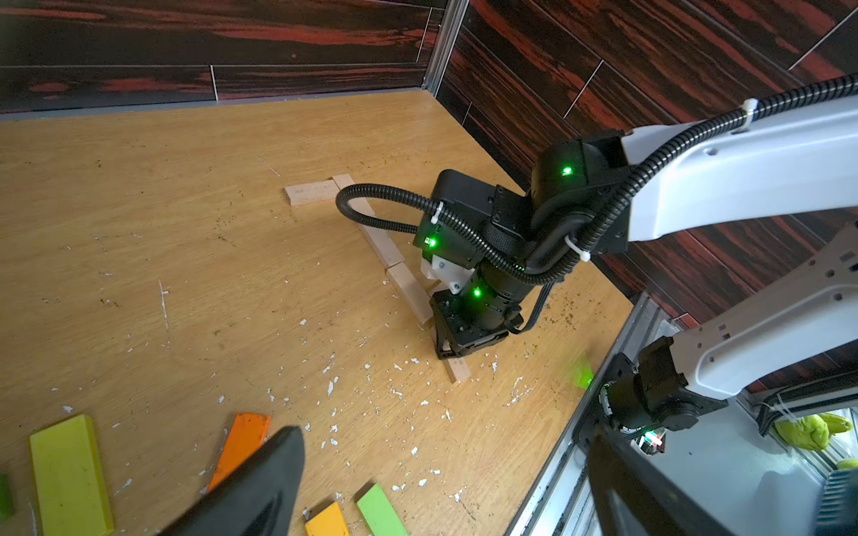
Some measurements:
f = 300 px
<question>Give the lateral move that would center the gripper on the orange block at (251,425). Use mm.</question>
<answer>Roughly 176 mm to the left for the orange block at (251,425).</answer>
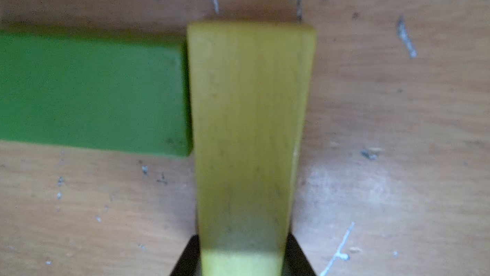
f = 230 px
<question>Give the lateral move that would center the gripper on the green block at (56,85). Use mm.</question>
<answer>Roughly 47 mm to the left for the green block at (56,85).</answer>
